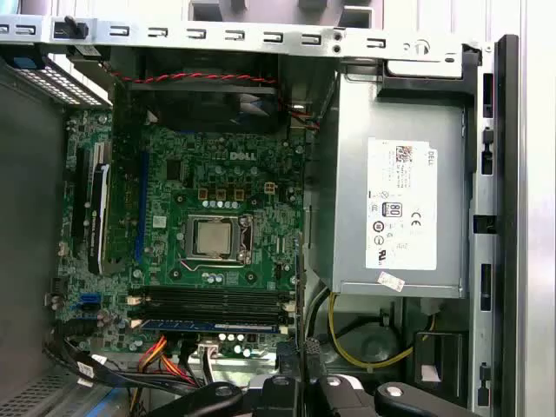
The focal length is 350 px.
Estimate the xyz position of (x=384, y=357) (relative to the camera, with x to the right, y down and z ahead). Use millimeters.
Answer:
(109, 147, 347)

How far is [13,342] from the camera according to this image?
0.958 ft

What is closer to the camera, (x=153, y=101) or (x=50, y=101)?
(x=153, y=101)

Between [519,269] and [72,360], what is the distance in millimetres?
317

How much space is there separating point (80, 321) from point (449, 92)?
0.354 meters

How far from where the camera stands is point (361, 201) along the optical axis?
0.680ft

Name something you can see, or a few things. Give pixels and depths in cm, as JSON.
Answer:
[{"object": "blue stick", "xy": [213, 324], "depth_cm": 32.8}, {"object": "ram", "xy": [301, 278], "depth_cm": 34.5}]

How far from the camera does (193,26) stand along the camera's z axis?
0.641 ft

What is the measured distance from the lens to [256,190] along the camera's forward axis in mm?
349

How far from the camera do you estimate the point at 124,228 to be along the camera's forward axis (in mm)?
305

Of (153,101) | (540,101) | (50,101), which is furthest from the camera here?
(50,101)

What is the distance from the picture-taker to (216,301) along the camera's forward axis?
337 mm

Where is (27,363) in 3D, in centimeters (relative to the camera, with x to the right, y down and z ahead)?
(-22.5, 13.7, 30.8)

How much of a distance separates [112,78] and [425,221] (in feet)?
0.836

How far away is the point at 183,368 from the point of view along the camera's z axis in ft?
0.972

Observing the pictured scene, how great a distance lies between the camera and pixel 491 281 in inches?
7.70

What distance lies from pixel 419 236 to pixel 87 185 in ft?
1.019
